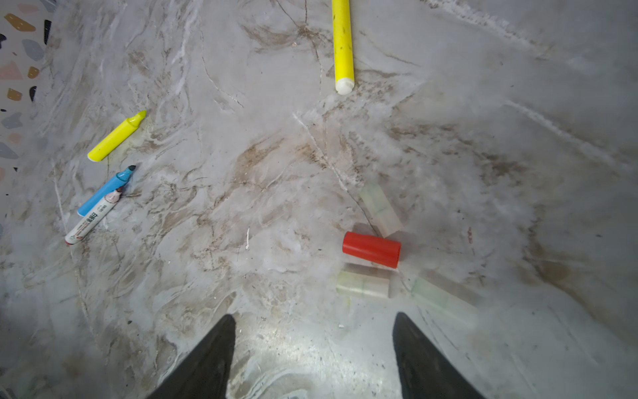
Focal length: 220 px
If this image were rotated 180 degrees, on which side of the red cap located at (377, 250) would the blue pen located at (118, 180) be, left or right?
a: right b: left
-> a: right
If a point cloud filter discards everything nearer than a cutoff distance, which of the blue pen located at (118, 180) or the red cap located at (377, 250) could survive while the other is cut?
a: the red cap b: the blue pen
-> b: the blue pen
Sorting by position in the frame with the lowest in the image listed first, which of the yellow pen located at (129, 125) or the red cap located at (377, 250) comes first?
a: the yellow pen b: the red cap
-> b: the red cap
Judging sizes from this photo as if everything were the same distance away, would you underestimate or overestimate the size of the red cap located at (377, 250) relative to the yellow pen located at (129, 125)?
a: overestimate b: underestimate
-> a: overestimate
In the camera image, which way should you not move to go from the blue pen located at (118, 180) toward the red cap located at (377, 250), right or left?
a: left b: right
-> a: left
